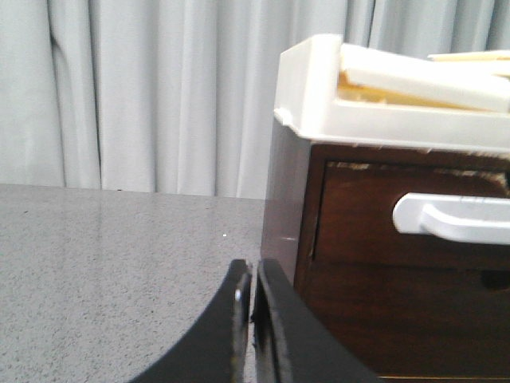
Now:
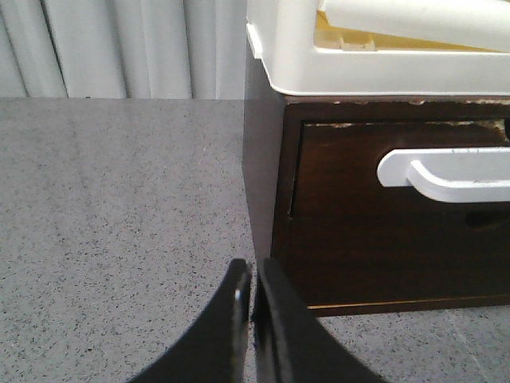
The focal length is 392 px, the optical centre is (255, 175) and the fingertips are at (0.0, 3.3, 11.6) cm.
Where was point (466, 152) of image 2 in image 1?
[472, 202]
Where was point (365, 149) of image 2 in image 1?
[382, 192]
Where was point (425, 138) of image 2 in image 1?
[434, 185]
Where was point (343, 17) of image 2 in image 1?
[361, 75]
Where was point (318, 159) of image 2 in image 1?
[339, 199]
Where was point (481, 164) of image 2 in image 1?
[488, 214]
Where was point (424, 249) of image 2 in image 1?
[443, 310]
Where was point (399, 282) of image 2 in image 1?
[421, 349]
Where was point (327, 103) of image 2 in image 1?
[347, 145]
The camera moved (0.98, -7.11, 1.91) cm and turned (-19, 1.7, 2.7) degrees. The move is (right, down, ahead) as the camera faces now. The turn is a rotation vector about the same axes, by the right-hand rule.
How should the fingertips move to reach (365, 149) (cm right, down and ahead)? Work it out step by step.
Match in image 1: (382, 192)
Lens distortion: small
Without the rotation = (382, 192) rotated by (19, -1.7, -2.7) degrees = (372, 53)
Disparity in y = 53 - 149 = -96 px
Pixels from centre = 53 - 175 = -122 px
Depth = (focal length * move down - pixels from centre * move ahead) / disparity = (392 * (-7.11) - (-122) * 1.91) / (-96) = (-2787.12 - (-233.02)) / (-96) = -2554.1 / (-96) = 26.6 cm
Right of the camera = (x - centre x) * depth / focal length = (365 - 255) * 26.6 / 392 = 7.5 cm
Down from the camera = (y - centre y) * depth / focal length = (149 - 175) * 26.6 / 392 = -1.8 cm
Offset = (right, down, depth) - fingertips = (7.5, -1.8, 26.6) - (0.0, 3.3, 11.6) = (7.5, -5.1, 15.0) cm
Would the fingertips close on that exact spot? no
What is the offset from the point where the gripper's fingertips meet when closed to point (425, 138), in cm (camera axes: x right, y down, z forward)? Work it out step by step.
Match in image 1: (434, 185)
Lens distortion: small
Without the rotation = (434, 185) rotated by (19, -1.7, -2.7) degrees = (426, 43)
Disparity in y = 43 - 138 = -95 px
Pixels from centre = 43 - 175 = -132 px
Depth = (focal length * move down - pixels from centre * move ahead) / disparity = (392 * (-7.11) - (-132) * 1.91) / (-95) = (-2787.12 - (-252.12)) / (-95) = -2535 / (-95) = 26.7 cm
Right of the camera = (x - centre x) * depth / focal length = (425 - 255) * 26.7 / 392 = 11.6 cm
Down from the camera = (y - centre y) * depth / focal length = (138 - 175) * 26.7 / 392 = -2.5 cm
Offset = (right, down, depth) - fingertips = (11.6, -2.5, 26.7) - (0.0, 3.3, 11.6) = (11.6, -5.8, 15.1) cm
Would the fingertips close on that exact spot? no
